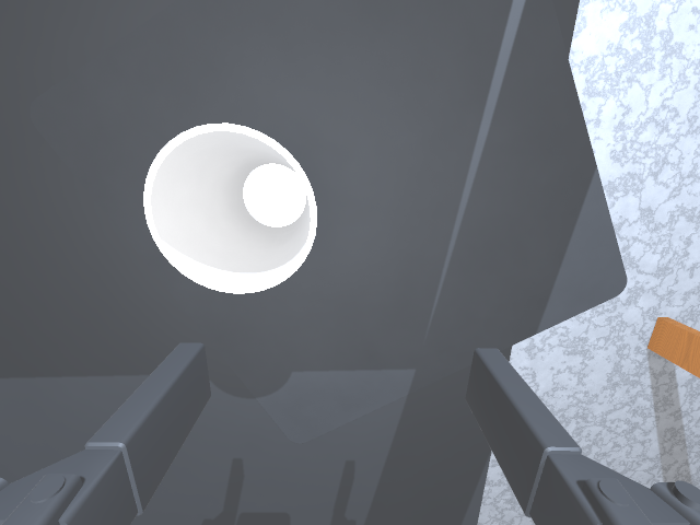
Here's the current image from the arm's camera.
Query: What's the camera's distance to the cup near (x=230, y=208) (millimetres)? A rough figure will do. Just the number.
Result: 201
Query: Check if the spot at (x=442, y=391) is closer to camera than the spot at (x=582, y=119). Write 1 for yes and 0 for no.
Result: 0
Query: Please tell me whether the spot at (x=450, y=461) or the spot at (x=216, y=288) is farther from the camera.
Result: spot at (x=450, y=461)
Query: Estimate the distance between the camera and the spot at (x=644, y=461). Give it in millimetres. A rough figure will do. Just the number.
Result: 1496
